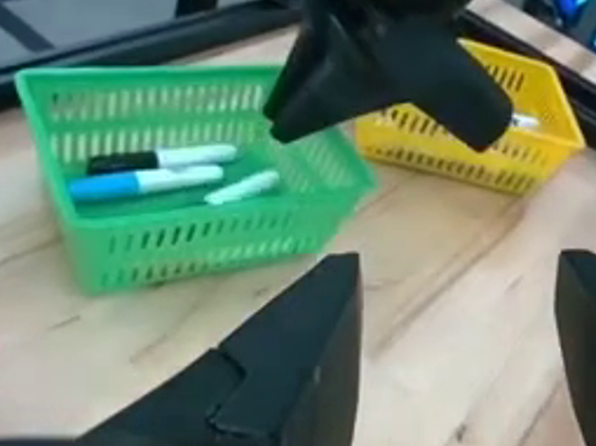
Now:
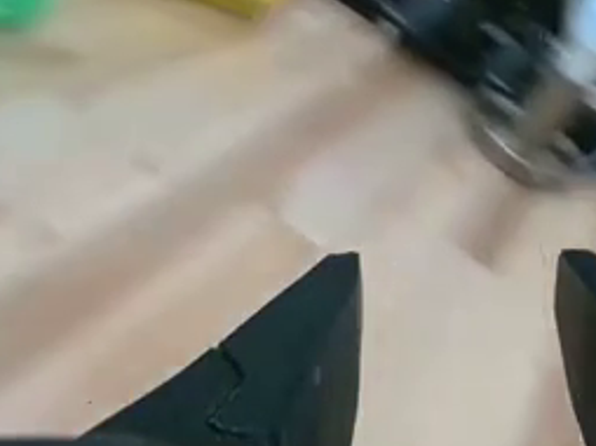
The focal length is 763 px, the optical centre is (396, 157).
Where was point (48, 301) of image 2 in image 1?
out of view
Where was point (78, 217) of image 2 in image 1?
out of view
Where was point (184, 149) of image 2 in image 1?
[494, 402]
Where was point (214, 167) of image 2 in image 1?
[530, 426]
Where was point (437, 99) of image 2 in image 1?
out of view
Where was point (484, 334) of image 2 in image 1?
out of view
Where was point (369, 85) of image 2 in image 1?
out of view
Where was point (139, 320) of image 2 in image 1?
out of view
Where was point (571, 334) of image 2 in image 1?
on the gripper
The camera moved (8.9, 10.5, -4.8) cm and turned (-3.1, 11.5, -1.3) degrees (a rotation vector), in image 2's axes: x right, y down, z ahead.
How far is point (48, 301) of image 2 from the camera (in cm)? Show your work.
Match in image 1: out of view, so can't triangulate
Depth ≈ 31.1 cm
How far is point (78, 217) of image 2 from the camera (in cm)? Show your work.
Match in image 1: out of view, so can't triangulate
Depth ≈ 35.5 cm
